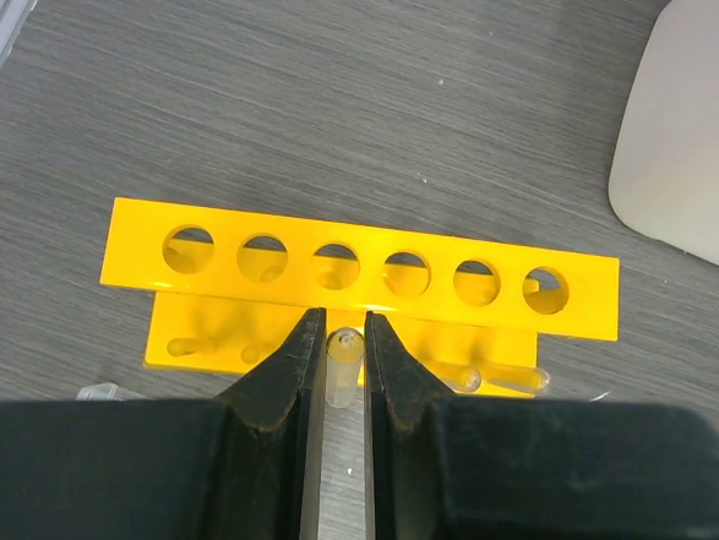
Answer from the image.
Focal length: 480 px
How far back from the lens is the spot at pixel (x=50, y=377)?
27cm.
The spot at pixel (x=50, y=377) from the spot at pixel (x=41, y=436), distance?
29cm.
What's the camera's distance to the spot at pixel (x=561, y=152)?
33cm.
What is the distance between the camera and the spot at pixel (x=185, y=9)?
32cm.
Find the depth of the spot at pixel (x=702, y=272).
33cm.
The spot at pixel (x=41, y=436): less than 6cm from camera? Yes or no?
Yes.
